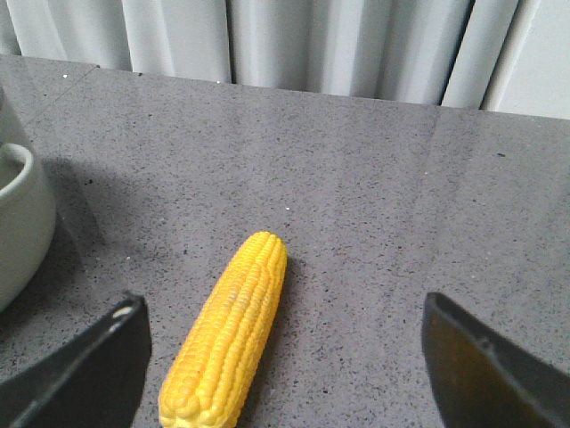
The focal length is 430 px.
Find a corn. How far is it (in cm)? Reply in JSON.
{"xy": [207, 383], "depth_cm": 24.3}
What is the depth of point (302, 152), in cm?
50.6
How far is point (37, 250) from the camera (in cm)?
33.0
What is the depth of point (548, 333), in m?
0.33
